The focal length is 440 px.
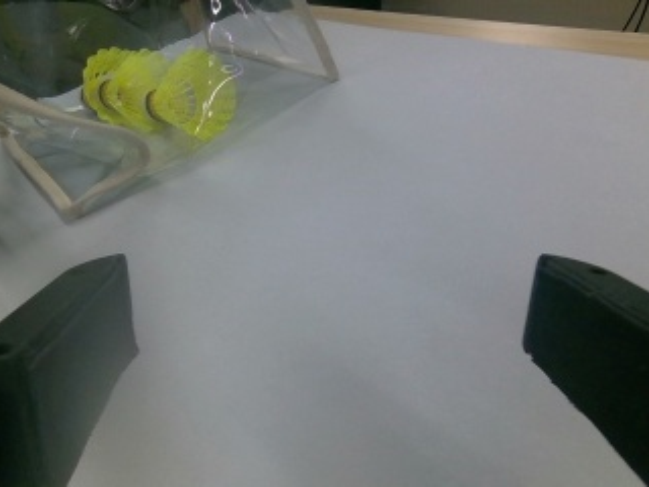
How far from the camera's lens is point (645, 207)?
22.0 cm

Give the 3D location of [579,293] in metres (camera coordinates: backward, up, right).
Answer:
(-0.084, -0.009, 0.046)

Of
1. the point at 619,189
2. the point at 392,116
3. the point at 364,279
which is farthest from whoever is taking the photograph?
the point at 392,116

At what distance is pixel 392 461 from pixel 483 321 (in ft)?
0.23

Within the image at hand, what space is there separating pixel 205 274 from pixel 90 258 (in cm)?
8.0

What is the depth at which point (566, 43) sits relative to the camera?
0.41 m

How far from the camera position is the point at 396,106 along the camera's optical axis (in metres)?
0.33

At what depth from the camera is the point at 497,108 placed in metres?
0.31

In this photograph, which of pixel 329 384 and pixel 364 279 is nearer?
pixel 329 384

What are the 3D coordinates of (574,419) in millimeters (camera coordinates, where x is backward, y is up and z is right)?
(-152, -58, 82)

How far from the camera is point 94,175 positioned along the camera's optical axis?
1.024ft

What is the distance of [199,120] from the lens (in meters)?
0.33

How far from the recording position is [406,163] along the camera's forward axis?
0.28m

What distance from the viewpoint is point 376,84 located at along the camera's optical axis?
0.36m

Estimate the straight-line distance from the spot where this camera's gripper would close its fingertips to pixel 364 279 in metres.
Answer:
0.10

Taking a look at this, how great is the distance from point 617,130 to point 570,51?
0.374ft

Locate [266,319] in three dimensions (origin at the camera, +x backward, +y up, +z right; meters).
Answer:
(-0.199, -0.035, -0.027)

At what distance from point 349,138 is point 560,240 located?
149 mm

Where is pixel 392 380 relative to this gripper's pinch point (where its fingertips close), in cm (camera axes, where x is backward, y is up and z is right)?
(-5.7, -4.6, 2.6)

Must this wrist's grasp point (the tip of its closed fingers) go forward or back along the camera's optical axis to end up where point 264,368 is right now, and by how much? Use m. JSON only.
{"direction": "forward", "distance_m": 0.068}

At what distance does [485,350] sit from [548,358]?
8.6cm

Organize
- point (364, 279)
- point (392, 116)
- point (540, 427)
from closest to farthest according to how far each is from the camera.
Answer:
point (540, 427) → point (364, 279) → point (392, 116)

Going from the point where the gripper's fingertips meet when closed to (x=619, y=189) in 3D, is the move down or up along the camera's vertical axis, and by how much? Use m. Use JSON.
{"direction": "up", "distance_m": 0.033}

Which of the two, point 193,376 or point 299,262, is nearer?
point 193,376

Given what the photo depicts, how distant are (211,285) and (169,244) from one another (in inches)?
1.90

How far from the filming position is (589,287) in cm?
8.3

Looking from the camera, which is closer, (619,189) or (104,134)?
(619,189)
